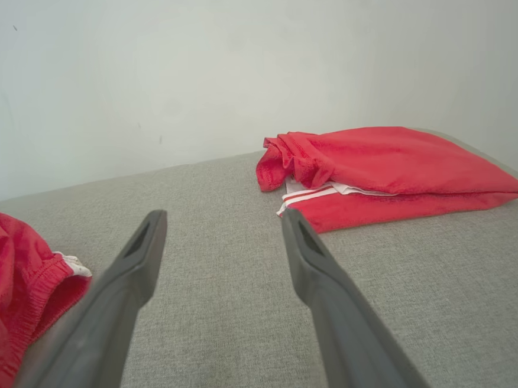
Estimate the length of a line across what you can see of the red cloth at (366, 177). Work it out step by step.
Physical size ≈ 21.3 cm
Endpoints: (259, 185), (501, 169)
Size in the image = √((501 - 259)² + (185 - 169)²) = 243 px
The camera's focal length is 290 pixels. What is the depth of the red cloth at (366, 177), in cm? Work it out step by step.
Depth = focal length × physical size / size in the image = 290 × 21.3 / 243 = 25.4 cm
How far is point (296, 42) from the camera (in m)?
0.476
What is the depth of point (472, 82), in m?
0.507
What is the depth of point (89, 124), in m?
0.539
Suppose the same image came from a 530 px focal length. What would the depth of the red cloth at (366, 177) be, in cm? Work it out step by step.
Depth = focal length × physical size / size in the image = 530 × 21.3 / 243 = 46.5 cm
